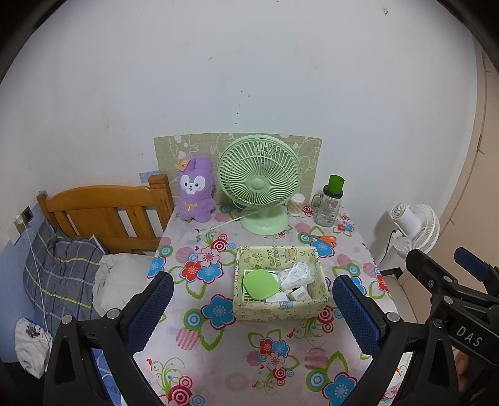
- As seen in the frame, should the pale yellow patterned box located at (279, 258) be carried up or down to reach the green desk fan?
- up
- The purple plush rabbit located at (196, 203) needs to end up where the green desk fan located at (259, 172) is; how far left/right, up/down and forward/back should it go by the camera's axes?
- 20.1 centimeters right, 5.9 centimeters up, 17.9 centimeters back
- Using the purple plush rabbit as the anchor, say whether the pale yellow patterned box located at (279, 258) is right or left of it in the image.
- right
